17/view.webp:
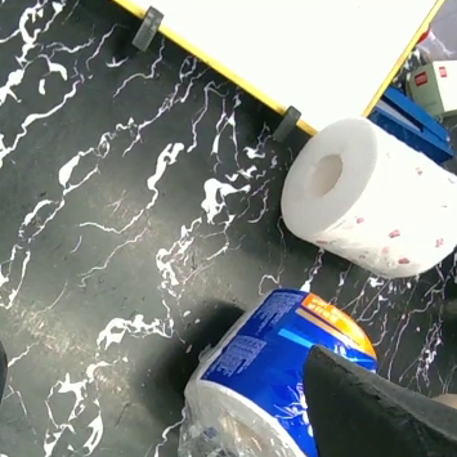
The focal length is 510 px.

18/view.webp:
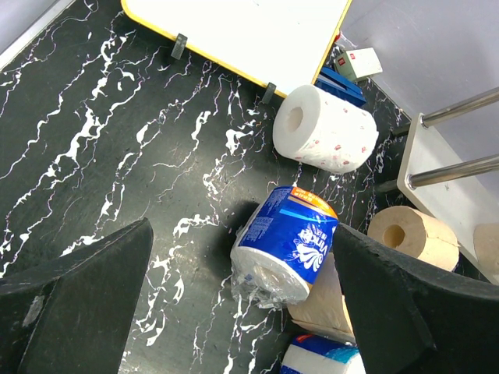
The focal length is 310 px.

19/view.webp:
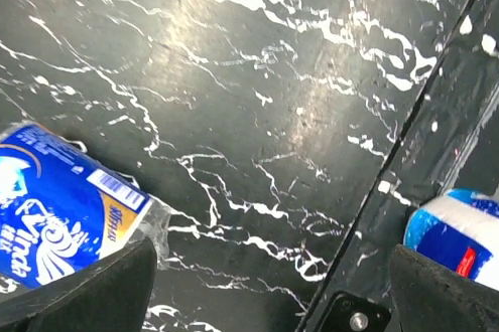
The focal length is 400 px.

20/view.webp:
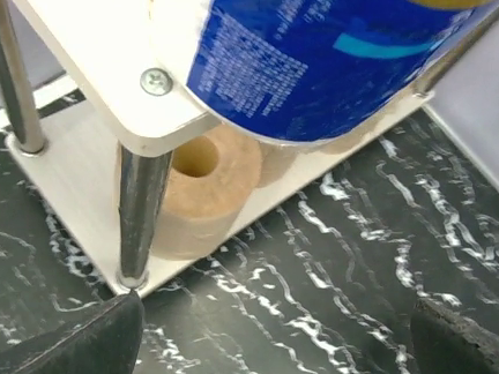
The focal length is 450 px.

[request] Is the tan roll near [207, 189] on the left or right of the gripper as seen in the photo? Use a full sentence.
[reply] From the hand's current position, the tan roll near [207, 189] is to the left.
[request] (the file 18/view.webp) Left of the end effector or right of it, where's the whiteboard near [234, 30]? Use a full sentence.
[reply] Horizontally, the whiteboard near [234, 30] is offset from the gripper to the left.
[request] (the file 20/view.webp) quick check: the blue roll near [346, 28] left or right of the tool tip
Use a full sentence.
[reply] Relative to my fingers, the blue roll near [346, 28] is on my right.
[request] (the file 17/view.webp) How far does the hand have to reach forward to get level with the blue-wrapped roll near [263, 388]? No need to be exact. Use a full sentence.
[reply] The approach-axis offset between the TCP and the blue-wrapped roll near [263, 388] is 81 millimetres.
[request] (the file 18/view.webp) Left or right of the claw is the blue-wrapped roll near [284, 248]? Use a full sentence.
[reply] To grasp the blue-wrapped roll near [284, 248], the jaws have to slide right.
